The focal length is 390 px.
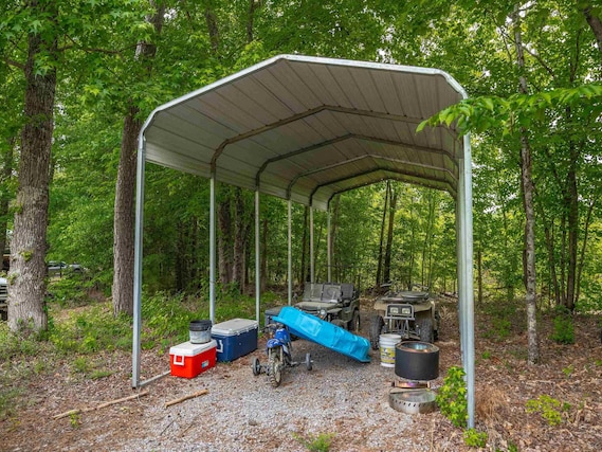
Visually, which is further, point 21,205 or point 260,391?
point 21,205

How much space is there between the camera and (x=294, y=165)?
8496mm

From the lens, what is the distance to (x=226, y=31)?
36.8 ft

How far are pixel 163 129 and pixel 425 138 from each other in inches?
149

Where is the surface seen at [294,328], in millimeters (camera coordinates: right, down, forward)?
(-79, 1294, 4979)

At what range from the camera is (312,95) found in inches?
206

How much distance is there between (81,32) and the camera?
5.27m

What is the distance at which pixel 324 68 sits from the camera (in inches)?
170

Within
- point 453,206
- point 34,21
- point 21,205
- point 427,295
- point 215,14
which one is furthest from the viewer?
point 453,206

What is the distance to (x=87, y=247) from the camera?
11.2 metres

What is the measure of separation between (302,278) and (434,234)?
5413mm

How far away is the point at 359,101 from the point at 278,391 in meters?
3.75

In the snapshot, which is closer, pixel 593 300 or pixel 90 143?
pixel 593 300

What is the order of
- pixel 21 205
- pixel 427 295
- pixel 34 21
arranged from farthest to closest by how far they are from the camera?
pixel 427 295, pixel 21 205, pixel 34 21

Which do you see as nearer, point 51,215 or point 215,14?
point 215,14

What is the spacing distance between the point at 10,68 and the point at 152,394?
6010 millimetres

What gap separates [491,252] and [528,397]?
7708mm

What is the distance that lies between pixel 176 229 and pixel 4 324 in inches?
273

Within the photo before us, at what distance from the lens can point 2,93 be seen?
245 inches

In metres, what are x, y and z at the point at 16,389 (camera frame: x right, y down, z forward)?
(-3.25, 1.86, 4.56)

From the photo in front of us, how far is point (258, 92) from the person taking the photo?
16.6ft

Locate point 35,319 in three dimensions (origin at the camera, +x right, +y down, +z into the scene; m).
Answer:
(-3.99, 1.40, 6.00)

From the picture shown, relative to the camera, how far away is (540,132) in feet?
18.6
